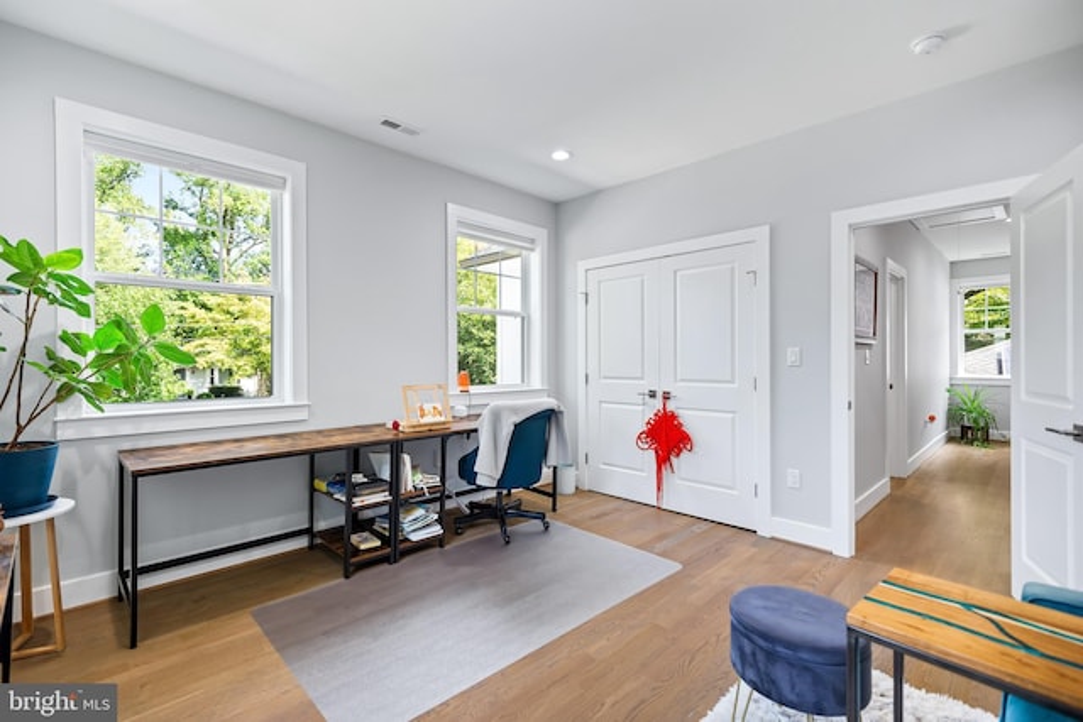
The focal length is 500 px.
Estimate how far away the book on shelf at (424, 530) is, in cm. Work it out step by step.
Edges: (406, 539), (441, 525)
Physical size ≈ 23.1 cm
Size in the image = √((441 - 406)² + (539 - 525)²) = 38 px
Distance = focal length · physical size / size in the image = 500 · 23.1 / 38 = 303.9 cm
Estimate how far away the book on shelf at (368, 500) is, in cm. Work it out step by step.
Edges: (352, 504), (391, 497)
Physical size ≈ 22.9 cm
Size in the image = √((391 - 352)² + (504 - 497)²) = 40 px
Distance = focal length · physical size / size in the image = 500 · 22.9 / 40 = 286.2 cm
